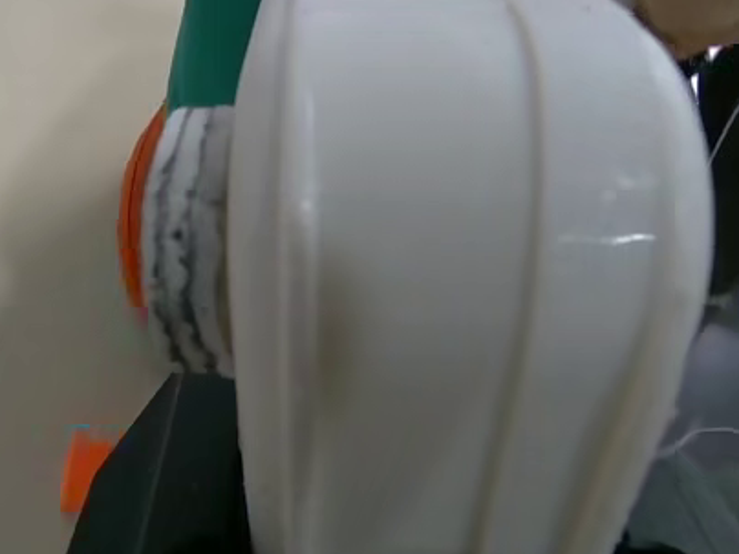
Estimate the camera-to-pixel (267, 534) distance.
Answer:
6 centimetres
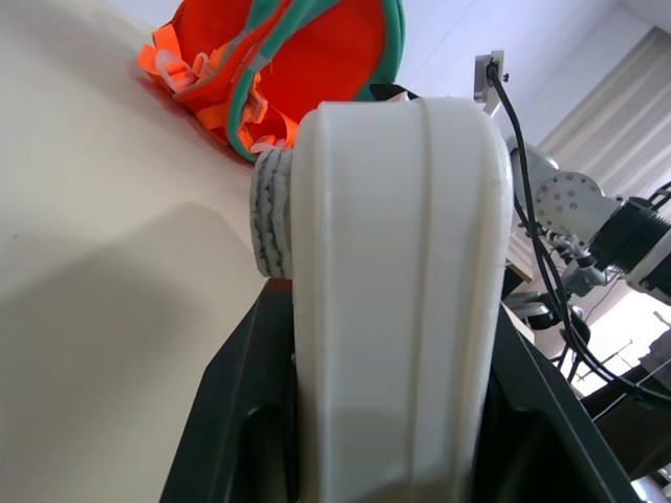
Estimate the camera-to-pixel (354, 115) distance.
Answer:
6 centimetres
